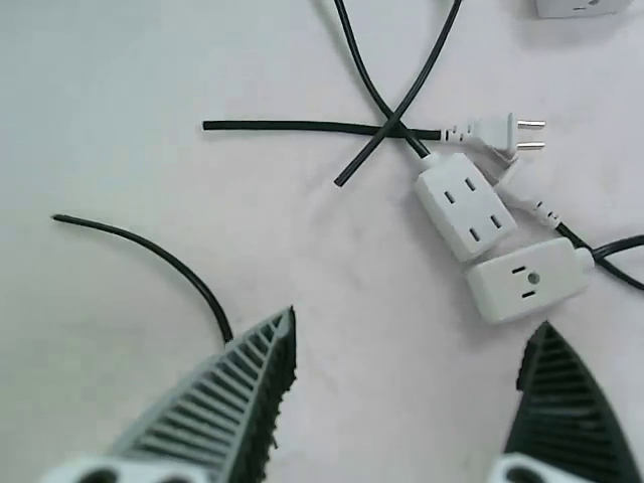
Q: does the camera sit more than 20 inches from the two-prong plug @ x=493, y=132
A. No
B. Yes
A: A
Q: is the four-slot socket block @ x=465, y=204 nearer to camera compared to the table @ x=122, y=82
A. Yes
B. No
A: A
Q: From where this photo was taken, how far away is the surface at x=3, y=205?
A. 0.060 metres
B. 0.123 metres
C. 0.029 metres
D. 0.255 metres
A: D
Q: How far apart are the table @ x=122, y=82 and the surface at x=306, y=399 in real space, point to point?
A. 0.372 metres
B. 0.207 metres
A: B
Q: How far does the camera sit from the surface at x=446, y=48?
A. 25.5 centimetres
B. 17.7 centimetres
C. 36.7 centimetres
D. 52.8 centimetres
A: A
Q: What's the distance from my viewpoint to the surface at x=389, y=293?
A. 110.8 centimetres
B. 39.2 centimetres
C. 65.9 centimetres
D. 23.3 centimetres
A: D
